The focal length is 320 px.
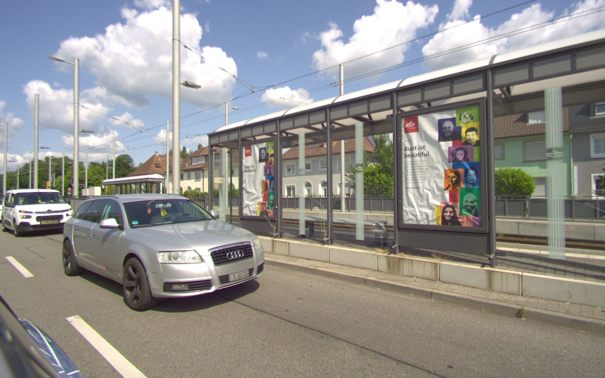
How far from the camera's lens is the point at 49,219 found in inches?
466

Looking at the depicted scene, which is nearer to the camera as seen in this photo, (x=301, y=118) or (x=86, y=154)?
(x=301, y=118)

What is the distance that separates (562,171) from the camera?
390 cm

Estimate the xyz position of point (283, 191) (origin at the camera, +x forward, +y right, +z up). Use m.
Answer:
(7.03, -0.43, -0.05)

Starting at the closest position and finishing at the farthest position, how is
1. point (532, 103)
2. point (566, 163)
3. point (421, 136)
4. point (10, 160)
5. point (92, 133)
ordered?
point (566, 163) < point (421, 136) < point (532, 103) < point (92, 133) < point (10, 160)

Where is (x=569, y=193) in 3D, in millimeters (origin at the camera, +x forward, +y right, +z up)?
(3862, 3229, -53)

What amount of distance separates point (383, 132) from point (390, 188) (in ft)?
69.3

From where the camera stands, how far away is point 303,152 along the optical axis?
6.61 metres

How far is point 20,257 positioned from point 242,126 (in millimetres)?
6163

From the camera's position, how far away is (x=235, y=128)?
8056 millimetres

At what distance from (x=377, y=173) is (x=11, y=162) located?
38.1 metres

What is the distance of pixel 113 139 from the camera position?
4089cm

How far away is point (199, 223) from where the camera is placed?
4964 millimetres

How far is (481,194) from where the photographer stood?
174 inches

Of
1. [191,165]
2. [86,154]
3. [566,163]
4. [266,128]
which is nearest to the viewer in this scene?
[566,163]

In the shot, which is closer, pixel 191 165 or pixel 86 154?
pixel 86 154

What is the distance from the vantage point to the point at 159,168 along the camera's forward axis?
7326cm

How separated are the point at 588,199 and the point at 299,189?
39.1 ft

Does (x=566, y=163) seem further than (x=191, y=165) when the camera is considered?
No

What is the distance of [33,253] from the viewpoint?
815 centimetres

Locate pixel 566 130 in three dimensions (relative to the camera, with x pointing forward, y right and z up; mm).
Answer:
(3887, 3213, 693)

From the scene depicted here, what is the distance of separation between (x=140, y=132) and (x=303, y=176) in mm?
17926

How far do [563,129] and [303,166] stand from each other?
4165mm
